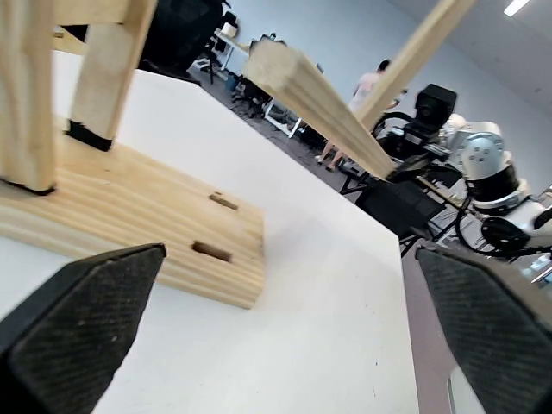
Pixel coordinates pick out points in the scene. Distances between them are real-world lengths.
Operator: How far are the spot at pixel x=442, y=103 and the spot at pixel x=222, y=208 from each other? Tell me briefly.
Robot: Around 31.4 cm.
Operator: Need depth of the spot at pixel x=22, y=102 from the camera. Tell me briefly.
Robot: That's 14.4 cm.
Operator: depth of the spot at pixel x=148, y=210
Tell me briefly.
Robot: Looks like 23.1 cm.
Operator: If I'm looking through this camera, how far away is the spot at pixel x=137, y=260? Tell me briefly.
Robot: I'd say 8.0 cm.
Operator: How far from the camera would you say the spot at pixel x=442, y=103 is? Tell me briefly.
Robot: Roughly 34.2 cm.
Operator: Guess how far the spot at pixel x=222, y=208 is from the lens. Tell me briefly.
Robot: 30.5 cm.
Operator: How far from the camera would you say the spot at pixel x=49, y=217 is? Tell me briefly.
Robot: About 17.9 cm from the camera.
